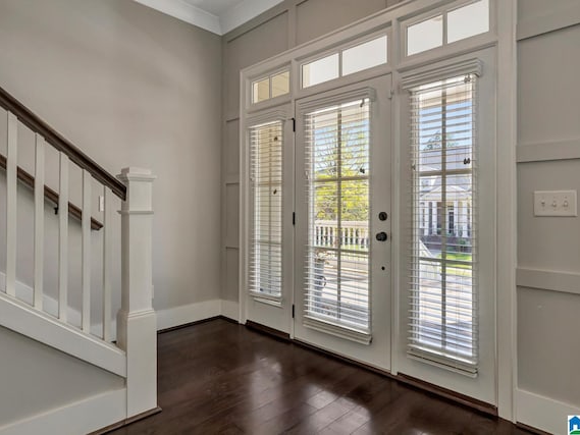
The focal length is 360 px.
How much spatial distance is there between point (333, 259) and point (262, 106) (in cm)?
162

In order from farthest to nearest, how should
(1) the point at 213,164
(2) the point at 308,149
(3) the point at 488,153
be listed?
(1) the point at 213,164
(2) the point at 308,149
(3) the point at 488,153

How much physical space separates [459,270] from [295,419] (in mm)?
1279

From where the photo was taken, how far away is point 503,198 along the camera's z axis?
1.97 m

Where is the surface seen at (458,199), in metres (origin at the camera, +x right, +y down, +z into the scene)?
(1.01, -0.11, 2.14)

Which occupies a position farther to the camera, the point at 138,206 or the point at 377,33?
the point at 377,33

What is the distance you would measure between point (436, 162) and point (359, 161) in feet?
1.86

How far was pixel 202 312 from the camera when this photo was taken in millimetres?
3688

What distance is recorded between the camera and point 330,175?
2.80 m

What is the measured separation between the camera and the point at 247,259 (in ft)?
11.6

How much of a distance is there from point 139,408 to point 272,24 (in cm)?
321

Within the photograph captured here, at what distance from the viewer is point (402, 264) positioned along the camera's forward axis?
2.41 m

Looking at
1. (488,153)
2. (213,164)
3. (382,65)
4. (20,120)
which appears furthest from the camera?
(213,164)

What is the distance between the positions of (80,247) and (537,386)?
10.6 feet

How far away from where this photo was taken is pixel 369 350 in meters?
2.56

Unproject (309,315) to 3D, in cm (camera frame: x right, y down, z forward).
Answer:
(16, 81, 294)

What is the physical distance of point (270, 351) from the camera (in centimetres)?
287

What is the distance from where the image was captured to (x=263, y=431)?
185 centimetres

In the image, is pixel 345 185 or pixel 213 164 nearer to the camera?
pixel 345 185

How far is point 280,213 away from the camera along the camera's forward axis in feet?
10.6

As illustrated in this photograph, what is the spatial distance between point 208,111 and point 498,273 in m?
3.04

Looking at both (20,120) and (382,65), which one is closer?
(20,120)

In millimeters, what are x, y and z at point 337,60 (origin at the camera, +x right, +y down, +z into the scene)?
(377, -1235, 2802)
